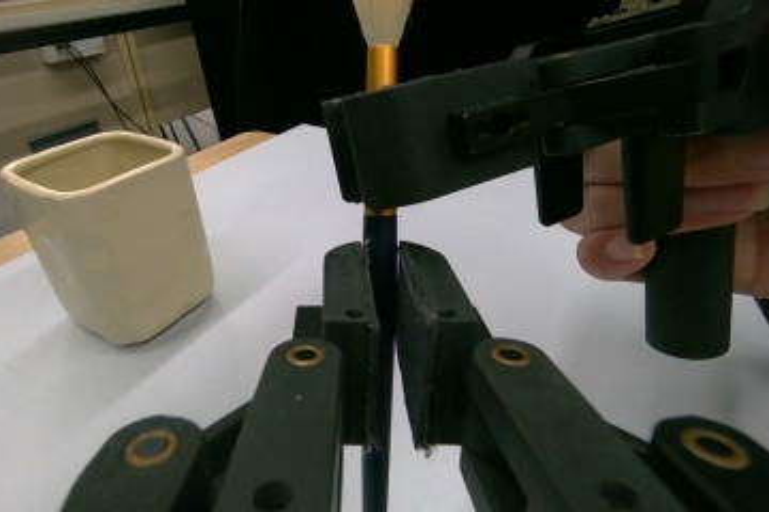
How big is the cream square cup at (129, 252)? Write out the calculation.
Real size ~ 13.0 cm
Endpoints: (81, 139), (163, 330)
Size in the image = sqrt((163 - 81)**2 + (330 - 139)**2) = 208 px
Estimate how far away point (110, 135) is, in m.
0.296
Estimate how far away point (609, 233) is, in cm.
15.5
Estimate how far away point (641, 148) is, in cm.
10.4
